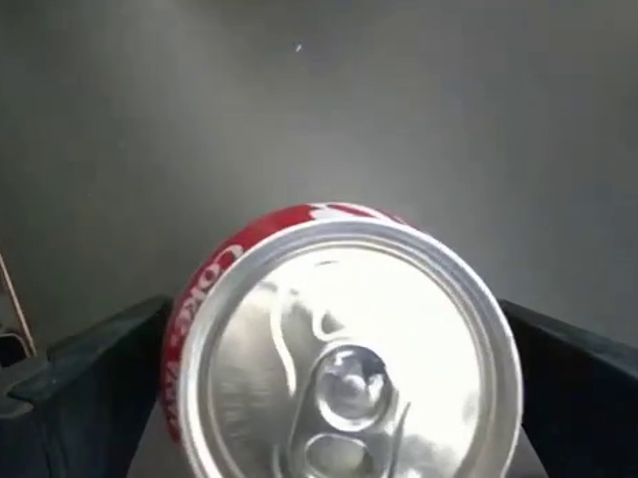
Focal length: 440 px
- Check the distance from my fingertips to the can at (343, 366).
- 4.1 cm
